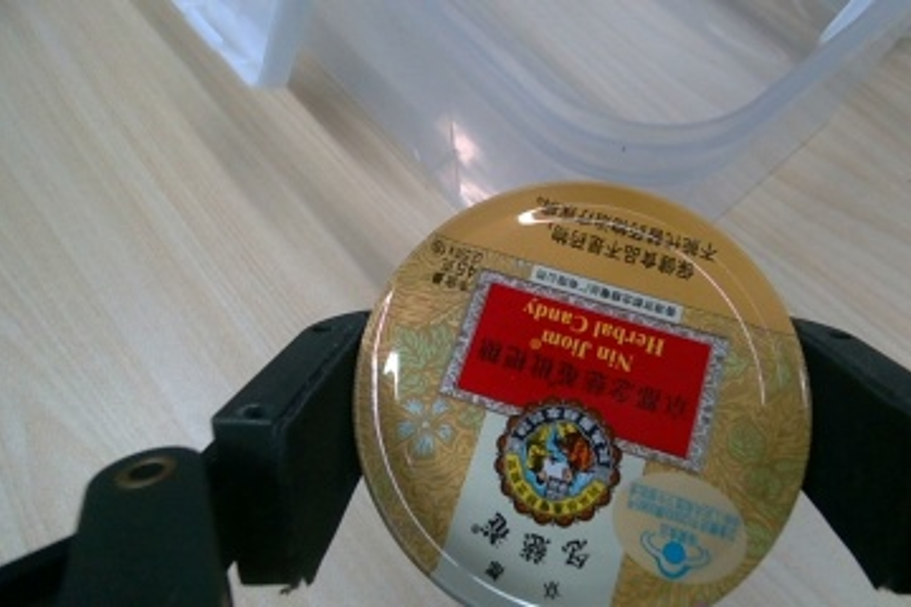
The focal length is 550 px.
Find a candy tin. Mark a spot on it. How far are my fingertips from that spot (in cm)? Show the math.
Where the fingertips would meet: pixel (558, 335), depth ≈ 11.2 cm
Candy tin: pixel (585, 410), depth ≈ 7.7 cm
Forward = object depth − fingertip depth = 7.7 − 11.2 = -3.5 cm
Right of the fingertips ≈ 0.1 cm
Down from the fingertips ≈ 0.9 cm
Straight-line distance = √(forward² + right² + down²) = √((-3.5)² + 0.1² + 0.9²) = 3.6 cm
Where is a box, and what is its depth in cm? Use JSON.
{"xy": [664, 94], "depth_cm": 25.0}
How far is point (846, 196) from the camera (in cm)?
23.4
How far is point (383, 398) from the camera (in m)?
0.078
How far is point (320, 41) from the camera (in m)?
0.256
